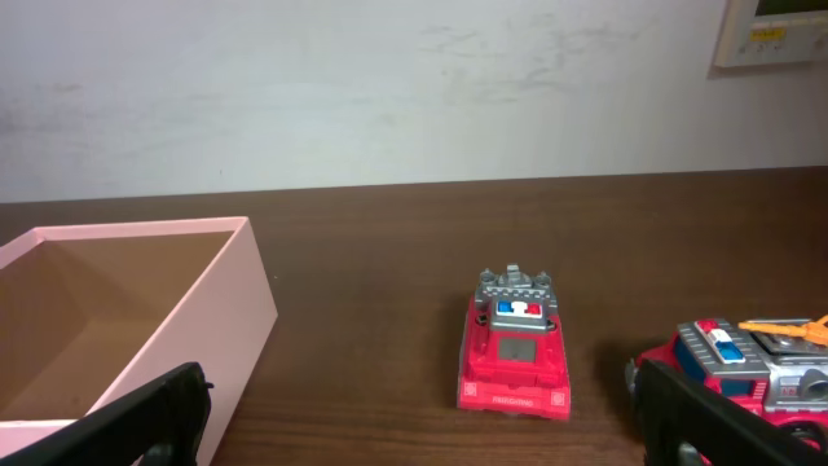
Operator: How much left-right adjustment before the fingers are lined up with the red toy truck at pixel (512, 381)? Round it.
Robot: Right 6 cm
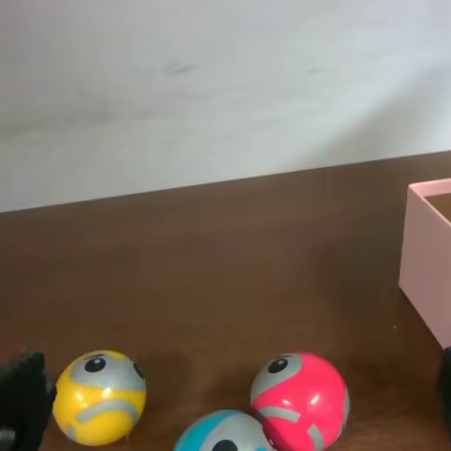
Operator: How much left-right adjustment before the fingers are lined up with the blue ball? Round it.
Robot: Left 1 cm
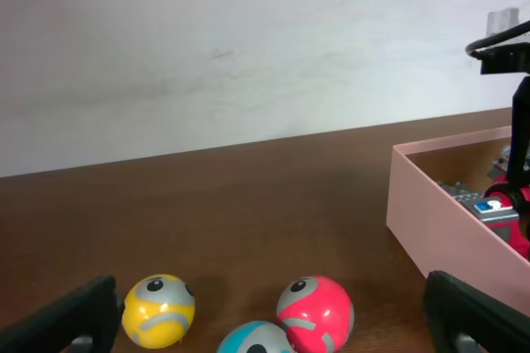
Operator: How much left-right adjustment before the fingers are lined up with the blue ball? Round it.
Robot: Left 1 cm
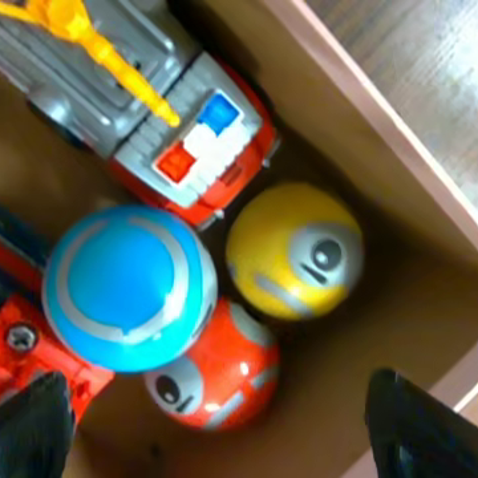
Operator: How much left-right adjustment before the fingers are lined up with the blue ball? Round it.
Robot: Left 3 cm
